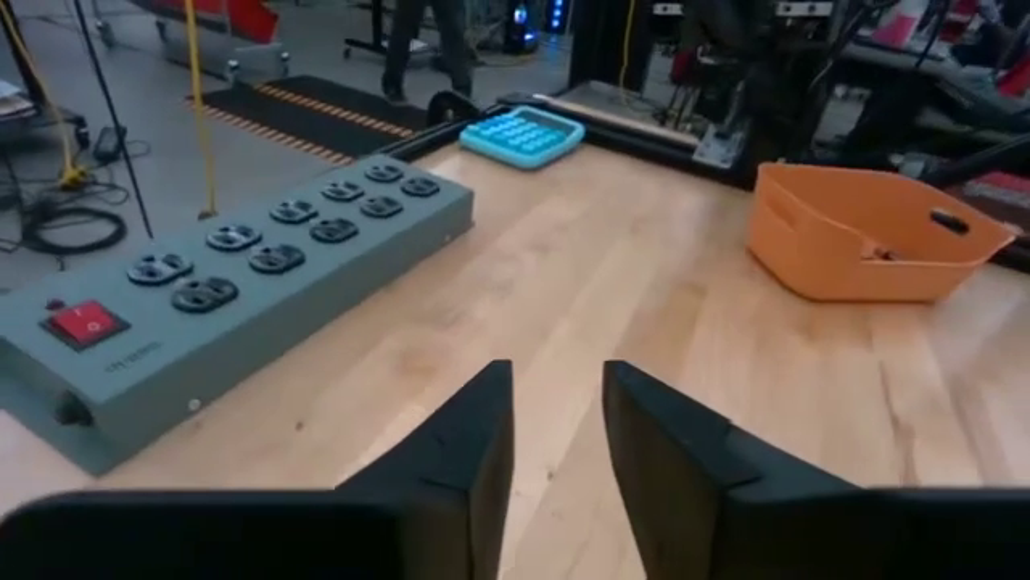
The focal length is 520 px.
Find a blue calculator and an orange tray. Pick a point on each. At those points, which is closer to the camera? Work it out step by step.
Blue calculator: pixel (527, 136), depth ≈ 65.0 cm
Orange tray: pixel (828, 223), depth ≈ 42.4 cm
Compare the depths: 42.4 < 65.0
Closer: orange tray
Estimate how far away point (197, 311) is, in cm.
28.1
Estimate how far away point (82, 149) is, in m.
2.333
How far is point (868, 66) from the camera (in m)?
0.953
